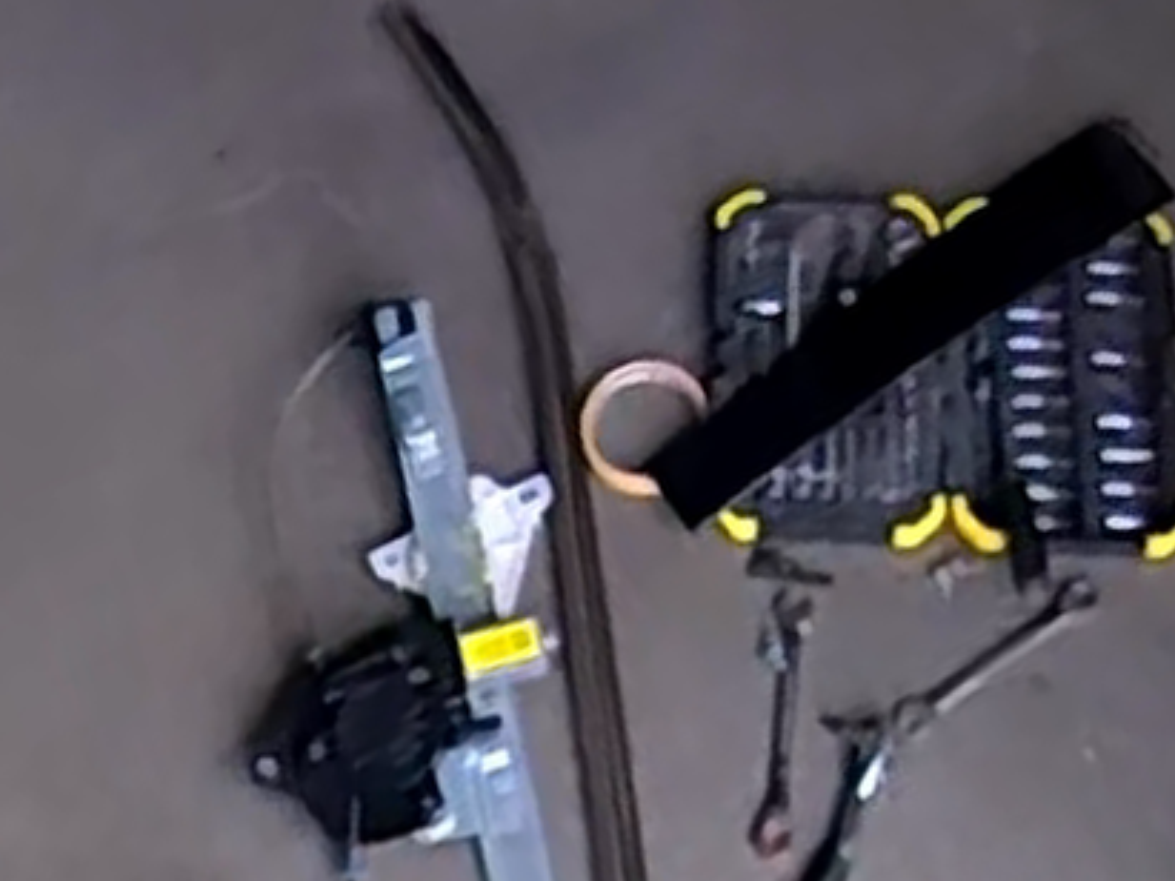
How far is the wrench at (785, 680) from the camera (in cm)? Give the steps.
Edge pixels: (790, 584), (765, 859)
Actual size across the line of sight: about 17.4 cm
Size in pixels = sqrt((790 - 765)^2 + (859 - 584)^2) = 276 px
Focal length: about 2120 px
Depth = focal length * actual size / size in pixels = 2120 * 17.4 / 276 = 133.7 cm
